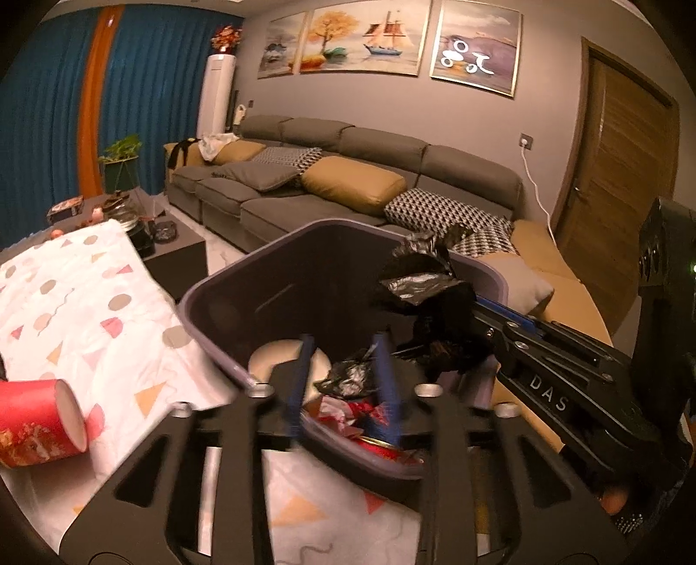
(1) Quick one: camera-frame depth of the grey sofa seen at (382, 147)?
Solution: 1.61 m
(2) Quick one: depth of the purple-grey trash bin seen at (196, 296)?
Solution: 0.19 m
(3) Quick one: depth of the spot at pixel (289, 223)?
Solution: 1.23 m
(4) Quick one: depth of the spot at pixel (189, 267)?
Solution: 0.85 m
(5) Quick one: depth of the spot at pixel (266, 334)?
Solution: 0.28 m
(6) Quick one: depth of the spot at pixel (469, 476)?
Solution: 0.04 m
